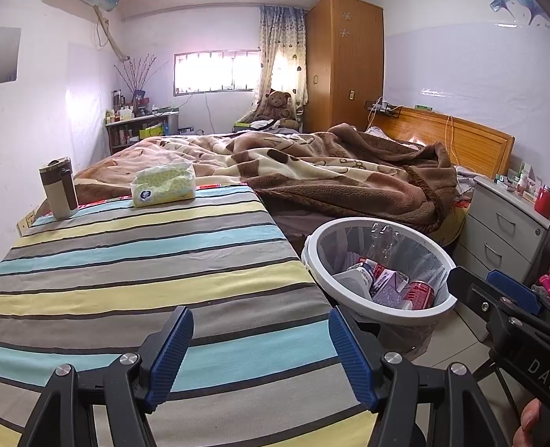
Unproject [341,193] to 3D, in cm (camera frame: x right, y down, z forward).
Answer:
(18.7, -8.5, 67.0)

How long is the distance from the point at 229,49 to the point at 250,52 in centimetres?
24.3

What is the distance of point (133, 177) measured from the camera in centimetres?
75.1

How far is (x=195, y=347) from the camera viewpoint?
19.2cm

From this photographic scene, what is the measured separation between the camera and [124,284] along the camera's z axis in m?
0.255

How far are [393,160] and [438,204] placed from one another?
397 millimetres

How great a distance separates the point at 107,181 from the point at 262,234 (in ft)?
2.128

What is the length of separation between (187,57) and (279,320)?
299.4 centimetres

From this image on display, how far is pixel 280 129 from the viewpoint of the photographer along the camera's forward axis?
2.455 m

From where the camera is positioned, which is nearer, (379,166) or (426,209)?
(426,209)

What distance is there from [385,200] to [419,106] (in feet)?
4.562

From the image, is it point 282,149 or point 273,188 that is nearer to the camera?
point 273,188

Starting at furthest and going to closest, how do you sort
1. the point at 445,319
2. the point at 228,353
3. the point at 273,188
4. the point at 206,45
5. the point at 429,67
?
the point at 206,45
the point at 429,67
the point at 445,319
the point at 273,188
the point at 228,353

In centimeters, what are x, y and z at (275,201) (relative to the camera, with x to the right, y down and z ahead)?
(0.3, -5.7, 64.5)

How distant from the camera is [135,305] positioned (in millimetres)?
229

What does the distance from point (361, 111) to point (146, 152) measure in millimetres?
1857

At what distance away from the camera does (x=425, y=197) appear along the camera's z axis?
0.773 metres

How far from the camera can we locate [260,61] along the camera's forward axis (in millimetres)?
2280

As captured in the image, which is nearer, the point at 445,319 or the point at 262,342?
the point at 262,342

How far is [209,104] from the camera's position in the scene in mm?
2525

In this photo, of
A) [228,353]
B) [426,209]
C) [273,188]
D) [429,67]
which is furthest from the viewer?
[429,67]

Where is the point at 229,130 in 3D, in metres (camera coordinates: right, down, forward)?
(-0.515, -1.106, 2.693)

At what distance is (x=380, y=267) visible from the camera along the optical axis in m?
0.365
